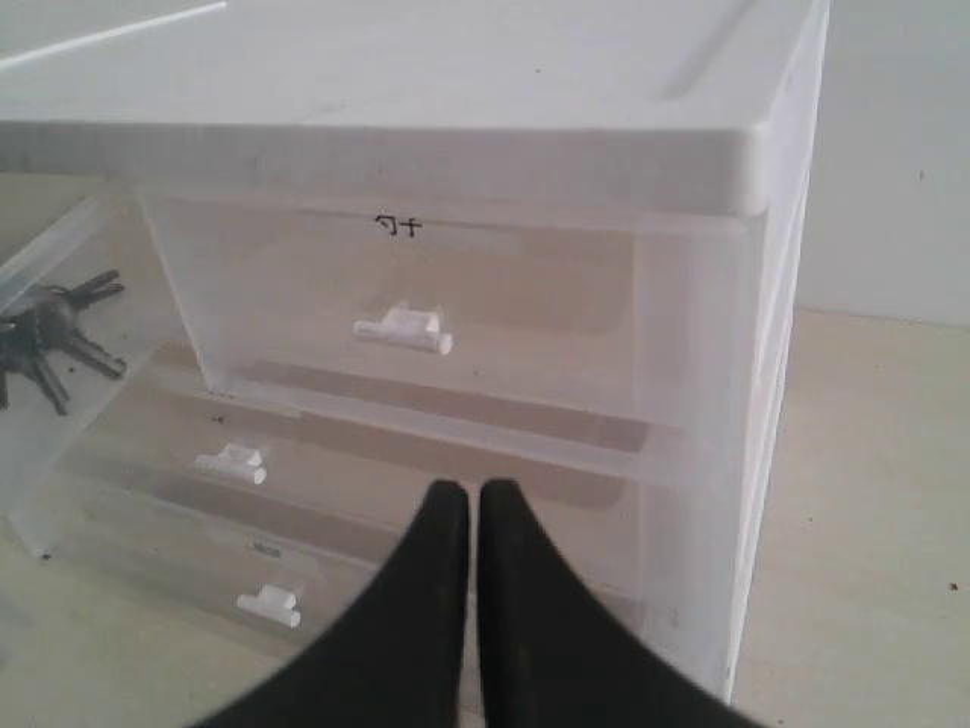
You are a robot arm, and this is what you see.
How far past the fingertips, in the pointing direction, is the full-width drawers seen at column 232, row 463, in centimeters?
approximately 29.2 centimeters
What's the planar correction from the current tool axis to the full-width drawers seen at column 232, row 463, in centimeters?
left 14.5 centimeters and down 15.6 centimeters
